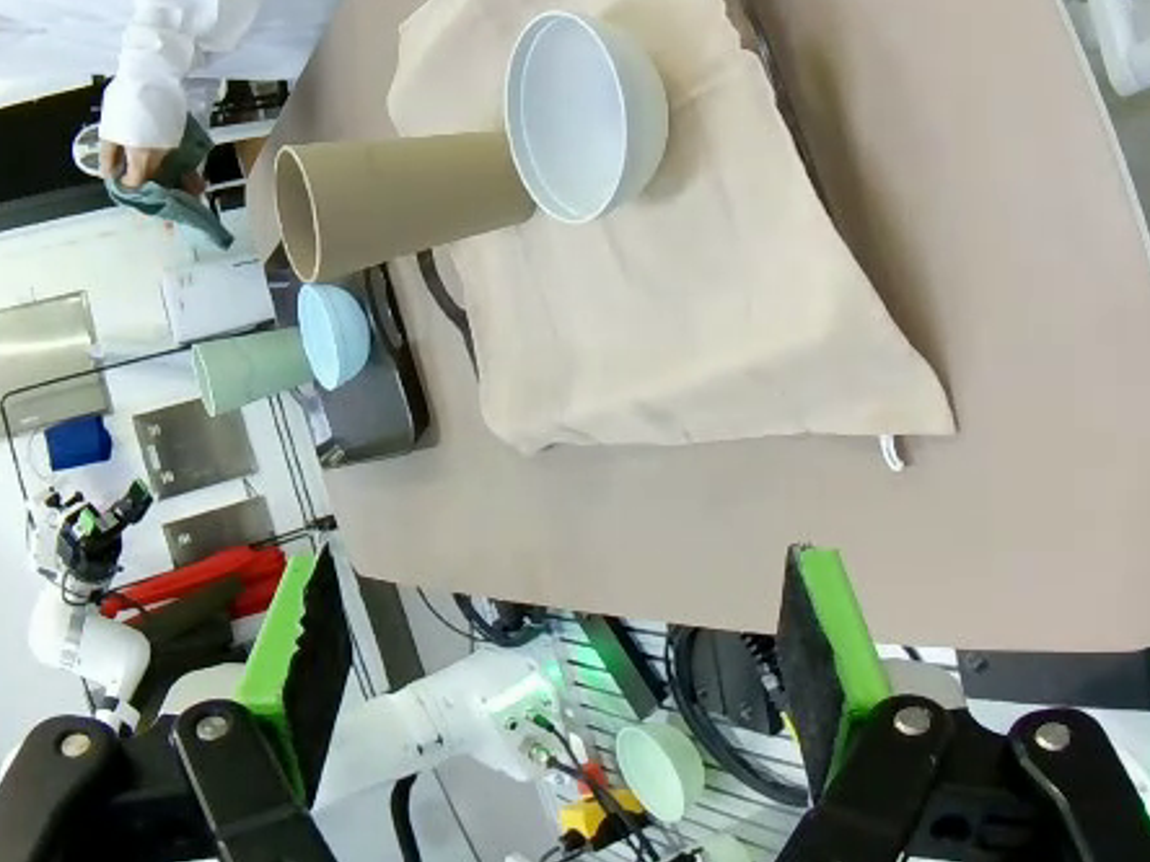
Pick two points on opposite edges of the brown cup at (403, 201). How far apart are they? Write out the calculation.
True span ≈ 6.9 cm
Edges: (395, 141), (411, 252)
Span in the image = √((411 - 395)² + (252 - 141)²) = 112 px
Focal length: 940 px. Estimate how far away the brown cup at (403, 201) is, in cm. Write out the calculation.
Depth = focal length × true span / span in the image = 940 × 6.9 / 112 = 57.9 cm
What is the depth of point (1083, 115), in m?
0.305
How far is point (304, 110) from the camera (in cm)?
102.0
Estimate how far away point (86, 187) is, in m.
4.362
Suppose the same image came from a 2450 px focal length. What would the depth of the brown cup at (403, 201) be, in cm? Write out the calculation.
Depth = focal length × true span / span in the image = 2450 × 6.9 / 112 = 150.9 cm
